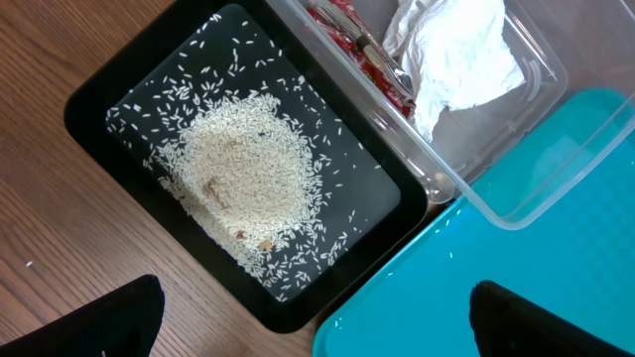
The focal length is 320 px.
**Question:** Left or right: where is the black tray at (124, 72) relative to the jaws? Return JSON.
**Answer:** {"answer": "left"}

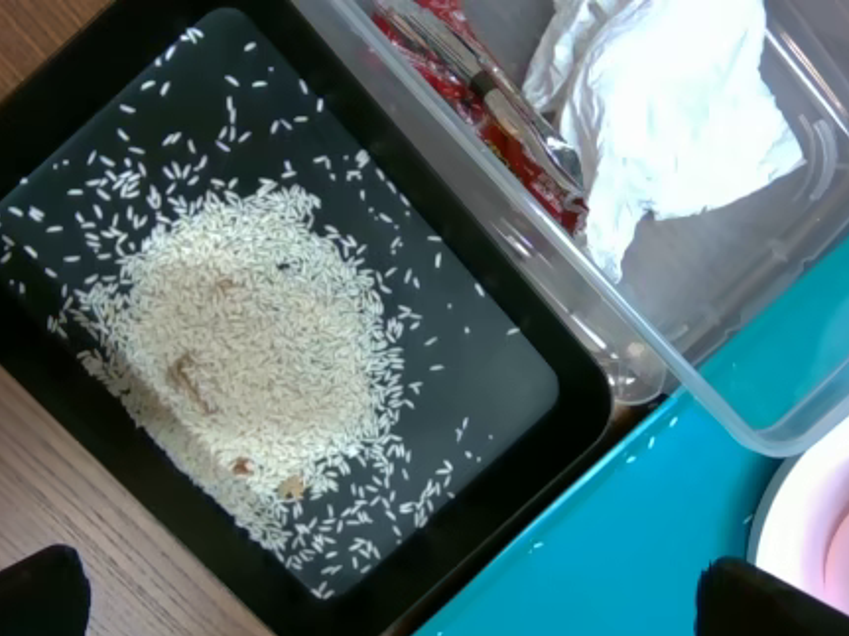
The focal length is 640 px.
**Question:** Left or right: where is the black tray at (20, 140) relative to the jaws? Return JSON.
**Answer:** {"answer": "left"}

